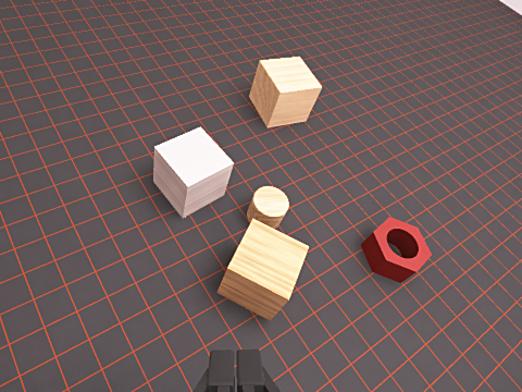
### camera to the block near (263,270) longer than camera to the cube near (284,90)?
no

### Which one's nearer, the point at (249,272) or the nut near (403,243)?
the point at (249,272)

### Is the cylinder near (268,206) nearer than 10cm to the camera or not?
no

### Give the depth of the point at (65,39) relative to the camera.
about 34.7cm

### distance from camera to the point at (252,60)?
about 39.9cm

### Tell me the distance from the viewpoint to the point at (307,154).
about 34.0cm

